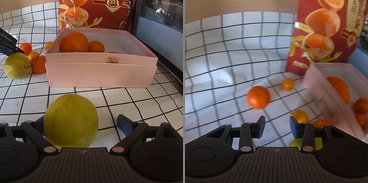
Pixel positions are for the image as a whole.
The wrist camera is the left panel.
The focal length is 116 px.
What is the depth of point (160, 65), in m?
0.298
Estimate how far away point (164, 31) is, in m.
0.227
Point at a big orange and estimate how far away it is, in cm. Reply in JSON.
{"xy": [74, 42], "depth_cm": 25.0}
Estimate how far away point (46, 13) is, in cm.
36.7
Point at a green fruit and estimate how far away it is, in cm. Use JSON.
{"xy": [71, 121], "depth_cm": 9.4}
